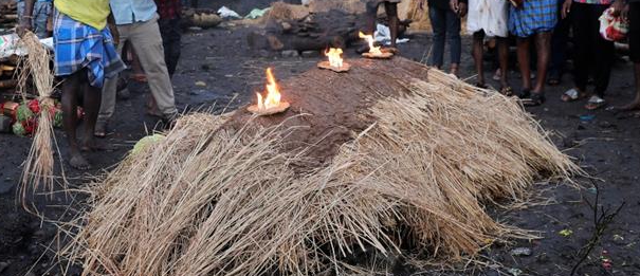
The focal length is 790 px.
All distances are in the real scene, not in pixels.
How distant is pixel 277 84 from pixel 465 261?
1.55 metres

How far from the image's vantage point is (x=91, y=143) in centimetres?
611

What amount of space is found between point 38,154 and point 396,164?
2.28m

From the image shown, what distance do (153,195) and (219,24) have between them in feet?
32.7

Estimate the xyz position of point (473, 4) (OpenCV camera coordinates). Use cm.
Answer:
(155, -135, 807)

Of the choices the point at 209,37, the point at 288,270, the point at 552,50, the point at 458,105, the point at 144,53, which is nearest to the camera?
the point at 288,270

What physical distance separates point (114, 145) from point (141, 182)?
88.2 inches

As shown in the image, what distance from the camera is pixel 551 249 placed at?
14.5ft

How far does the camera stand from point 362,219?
13.0 feet

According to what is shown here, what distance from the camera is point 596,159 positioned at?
19.8 feet

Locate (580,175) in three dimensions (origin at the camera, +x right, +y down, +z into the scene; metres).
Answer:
(1.82, 0.26, 5.63)

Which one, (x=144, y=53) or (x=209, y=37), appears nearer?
(x=144, y=53)

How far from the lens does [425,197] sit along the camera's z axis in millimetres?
4238

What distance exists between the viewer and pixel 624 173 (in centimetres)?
571

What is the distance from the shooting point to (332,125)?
4511 mm

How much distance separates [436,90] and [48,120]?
2.57 m

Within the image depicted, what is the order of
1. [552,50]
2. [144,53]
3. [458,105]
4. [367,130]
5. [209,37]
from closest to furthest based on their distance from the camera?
[367,130] < [458,105] < [144,53] < [552,50] < [209,37]

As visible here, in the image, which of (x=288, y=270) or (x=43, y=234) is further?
(x=43, y=234)

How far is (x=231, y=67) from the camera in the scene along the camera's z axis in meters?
10.1

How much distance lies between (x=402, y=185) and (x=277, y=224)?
0.74 metres

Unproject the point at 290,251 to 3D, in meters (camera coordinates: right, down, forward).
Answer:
(-0.15, 0.55, 3.85)

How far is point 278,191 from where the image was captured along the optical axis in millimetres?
4032

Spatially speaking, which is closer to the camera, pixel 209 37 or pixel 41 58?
pixel 41 58
